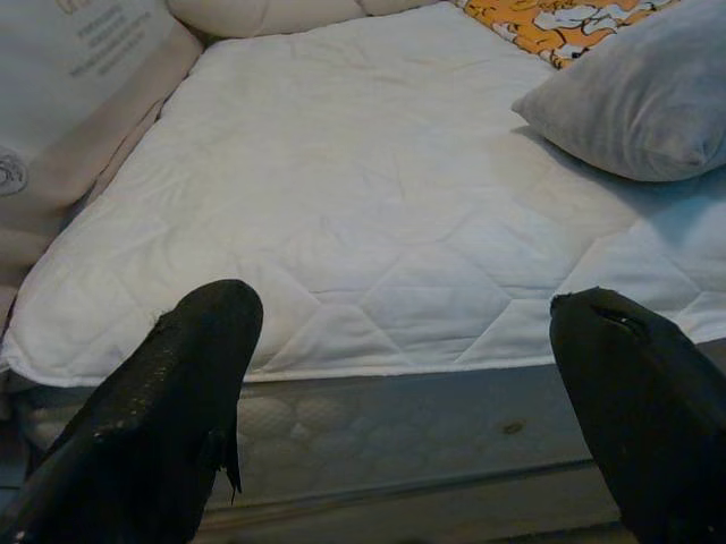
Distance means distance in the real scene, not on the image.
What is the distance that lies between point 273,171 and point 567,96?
386 mm

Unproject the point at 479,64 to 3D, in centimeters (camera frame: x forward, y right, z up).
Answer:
(88.3, 21.6, 40.6)

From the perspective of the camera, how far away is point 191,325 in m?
0.08

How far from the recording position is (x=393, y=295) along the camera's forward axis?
18.40 inches

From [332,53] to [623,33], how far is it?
0.71m

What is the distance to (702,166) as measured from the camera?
0.41 metres

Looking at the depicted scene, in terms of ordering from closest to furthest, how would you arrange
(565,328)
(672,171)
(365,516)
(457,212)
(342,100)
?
(565,328)
(672,171)
(457,212)
(365,516)
(342,100)

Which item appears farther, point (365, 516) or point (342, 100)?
point (342, 100)

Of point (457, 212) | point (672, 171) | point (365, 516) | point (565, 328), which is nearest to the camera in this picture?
point (565, 328)

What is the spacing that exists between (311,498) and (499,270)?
15.04 inches

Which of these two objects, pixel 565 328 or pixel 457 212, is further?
pixel 457 212

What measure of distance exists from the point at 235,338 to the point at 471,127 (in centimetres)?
66.5

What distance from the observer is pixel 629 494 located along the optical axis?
0.07 m

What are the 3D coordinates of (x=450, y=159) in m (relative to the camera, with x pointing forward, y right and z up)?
(0.619, 0.113, 0.156)

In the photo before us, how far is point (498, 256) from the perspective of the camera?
479mm

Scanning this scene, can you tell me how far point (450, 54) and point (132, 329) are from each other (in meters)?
0.80

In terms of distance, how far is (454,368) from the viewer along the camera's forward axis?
1.475 ft

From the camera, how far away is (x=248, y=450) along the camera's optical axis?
20.85 inches

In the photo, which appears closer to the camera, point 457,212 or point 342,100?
point 457,212

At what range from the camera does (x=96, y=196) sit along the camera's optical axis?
68.6cm

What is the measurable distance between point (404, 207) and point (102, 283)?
0.35 m

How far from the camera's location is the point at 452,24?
1.10 metres

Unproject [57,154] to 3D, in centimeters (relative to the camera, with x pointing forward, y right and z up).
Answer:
(67.1, -44.5, 17.8)
